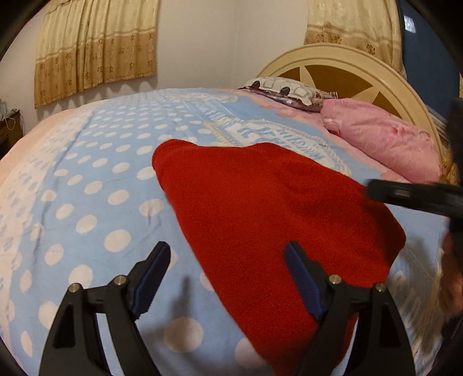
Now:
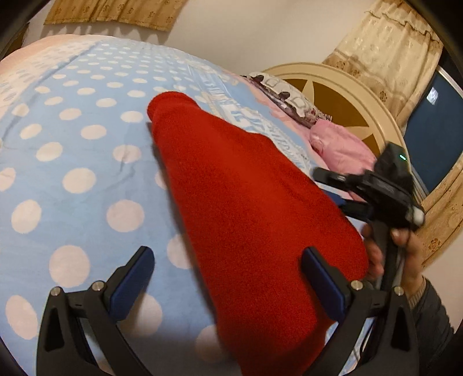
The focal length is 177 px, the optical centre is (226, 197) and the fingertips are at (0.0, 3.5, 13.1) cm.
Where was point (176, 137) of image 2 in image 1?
[176, 183]
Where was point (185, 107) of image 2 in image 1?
[179, 151]
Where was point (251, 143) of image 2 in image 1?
[249, 157]
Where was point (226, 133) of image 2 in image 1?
[223, 158]
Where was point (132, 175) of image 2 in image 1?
[160, 225]
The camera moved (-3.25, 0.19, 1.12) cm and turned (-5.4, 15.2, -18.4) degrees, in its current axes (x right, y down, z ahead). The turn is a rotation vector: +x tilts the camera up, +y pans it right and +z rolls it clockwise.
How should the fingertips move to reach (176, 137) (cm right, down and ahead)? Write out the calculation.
Match in image 1: (176, 183)
Lens distortion: too large to triangulate
Depth by eye ≈ 14.5 cm
Right of the camera ≈ -4.4 cm
Down from the camera ≈ -5.3 cm
From the fingertips = (right, down, depth) - fingertips = (-4.4, -5.3, 14.5) - (0.0, 3.5, 13.1) = (-4.4, -8.8, 1.4) cm
Between the fingers? no
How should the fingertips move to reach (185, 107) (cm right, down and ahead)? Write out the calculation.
Match in image 1: (179, 151)
Lens distortion: too large to triangulate
Depth by eye ≈ 16.6 cm
Right of the camera ≈ -4.4 cm
Down from the camera ≈ -9.6 cm
From the fingertips = (right, down, depth) - fingertips = (-4.4, -9.6, 16.6) - (0.0, 3.5, 13.1) = (-4.4, -13.1, 3.5) cm
Between the fingers? no
